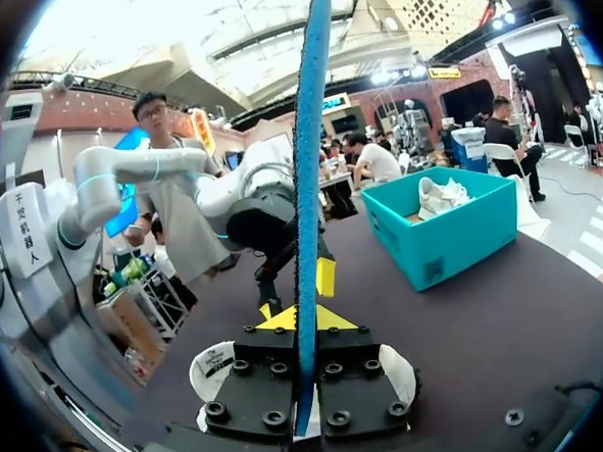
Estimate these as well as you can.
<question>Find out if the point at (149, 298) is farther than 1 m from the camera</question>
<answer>Yes.</answer>
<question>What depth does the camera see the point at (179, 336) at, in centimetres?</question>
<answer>48.4</answer>
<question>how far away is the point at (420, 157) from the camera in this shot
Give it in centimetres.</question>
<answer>411.5</answer>
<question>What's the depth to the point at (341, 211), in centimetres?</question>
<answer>273.1</answer>
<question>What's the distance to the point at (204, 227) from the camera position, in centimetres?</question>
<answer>94.5</answer>
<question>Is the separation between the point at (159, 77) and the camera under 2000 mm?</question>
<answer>No.</answer>
